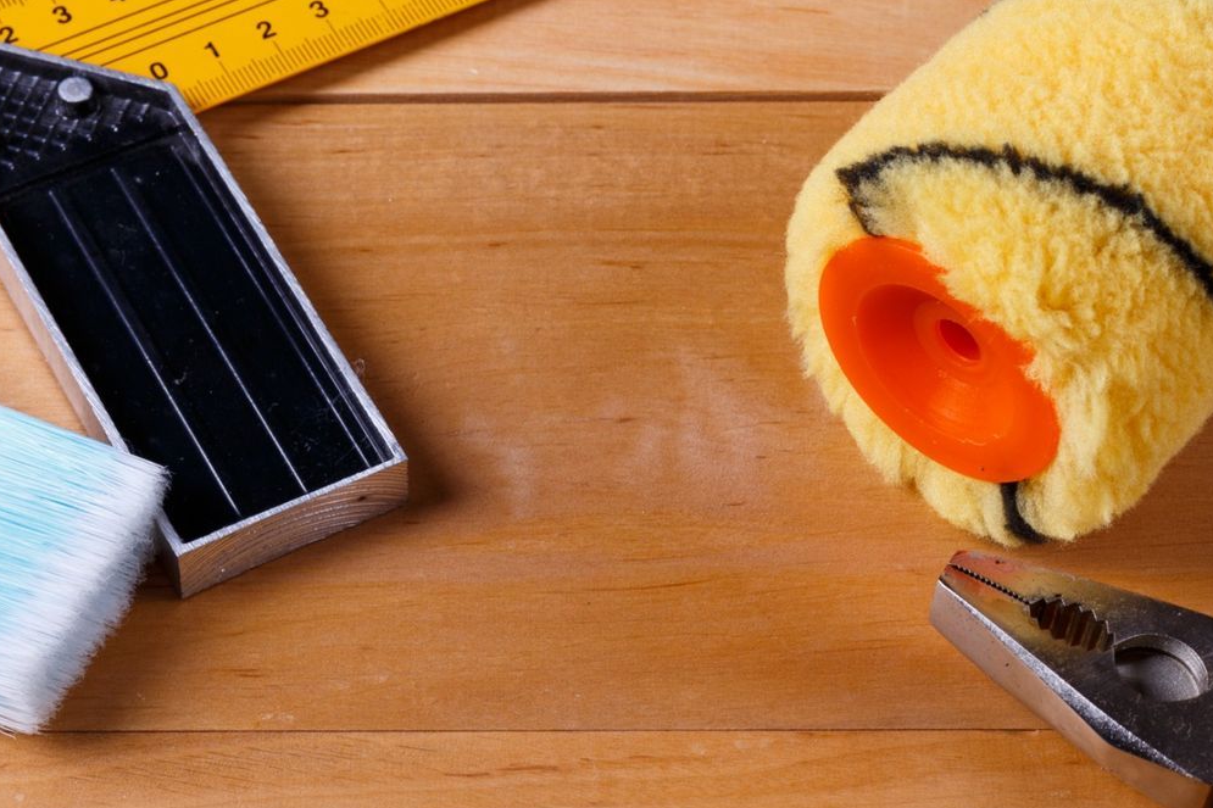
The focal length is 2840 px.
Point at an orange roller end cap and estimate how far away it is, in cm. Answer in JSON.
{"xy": [934, 363], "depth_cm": 46.4}
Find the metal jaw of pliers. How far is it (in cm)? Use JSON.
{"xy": [1175, 698], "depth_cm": 44.4}
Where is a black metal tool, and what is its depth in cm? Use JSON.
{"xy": [152, 296], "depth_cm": 48.3}
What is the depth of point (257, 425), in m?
0.471
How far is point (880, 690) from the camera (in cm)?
46.3
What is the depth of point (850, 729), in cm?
46.0
